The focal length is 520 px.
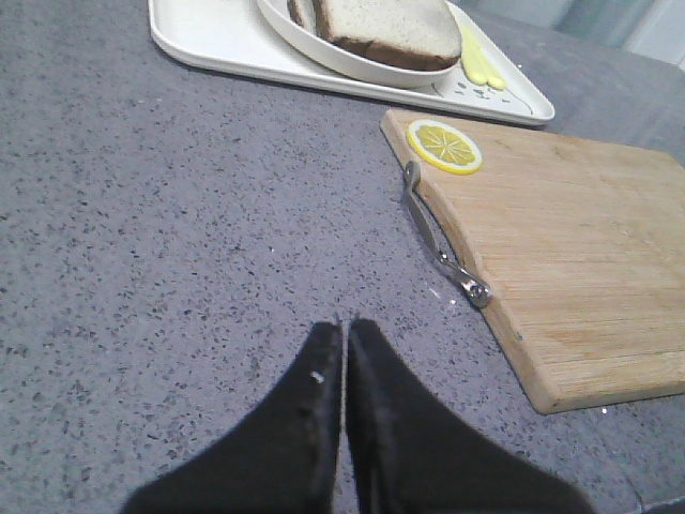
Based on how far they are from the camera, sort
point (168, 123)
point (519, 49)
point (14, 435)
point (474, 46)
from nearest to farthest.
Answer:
1. point (14, 435)
2. point (168, 123)
3. point (474, 46)
4. point (519, 49)

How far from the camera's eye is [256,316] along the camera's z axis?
0.792 ft

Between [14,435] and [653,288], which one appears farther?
[653,288]

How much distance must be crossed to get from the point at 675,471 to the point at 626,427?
0.03 meters

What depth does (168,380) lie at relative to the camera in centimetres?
20.6

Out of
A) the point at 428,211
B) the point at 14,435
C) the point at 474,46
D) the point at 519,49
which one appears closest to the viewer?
the point at 14,435

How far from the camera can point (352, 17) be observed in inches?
16.72

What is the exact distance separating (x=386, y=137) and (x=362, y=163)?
0.05 metres

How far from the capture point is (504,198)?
1.177 ft

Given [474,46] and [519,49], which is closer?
[474,46]

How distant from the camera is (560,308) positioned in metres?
0.29

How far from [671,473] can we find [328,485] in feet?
0.88

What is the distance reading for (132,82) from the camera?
338mm

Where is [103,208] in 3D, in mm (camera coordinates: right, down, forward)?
(-117, -12, 257)

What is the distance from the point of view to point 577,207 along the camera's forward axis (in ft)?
1.27

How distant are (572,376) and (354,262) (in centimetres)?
12.2

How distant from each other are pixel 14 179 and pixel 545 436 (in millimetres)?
278

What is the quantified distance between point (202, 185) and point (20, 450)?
0.16m

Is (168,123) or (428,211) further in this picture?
(428,211)

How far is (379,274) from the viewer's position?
0.29 metres

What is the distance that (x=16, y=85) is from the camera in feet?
0.98

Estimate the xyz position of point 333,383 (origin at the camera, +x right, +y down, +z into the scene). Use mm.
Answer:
(-2, 26, 92)

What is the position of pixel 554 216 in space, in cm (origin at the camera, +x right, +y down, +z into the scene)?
(14.6, -1.1, 36.5)
